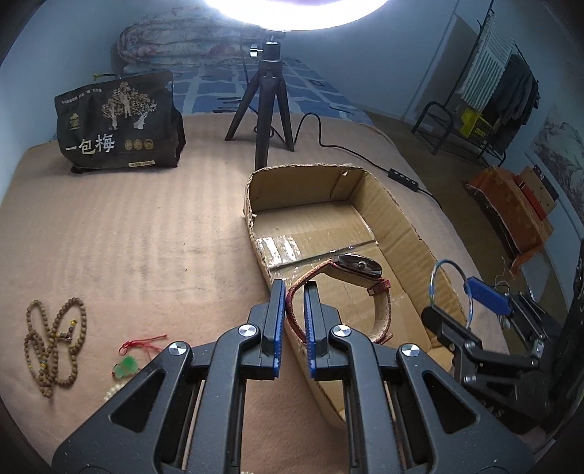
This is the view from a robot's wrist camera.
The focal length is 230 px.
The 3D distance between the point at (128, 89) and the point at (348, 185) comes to 33.4 cm.
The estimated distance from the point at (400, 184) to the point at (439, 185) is 106.8 cm.
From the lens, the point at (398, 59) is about 125.1 cm away.
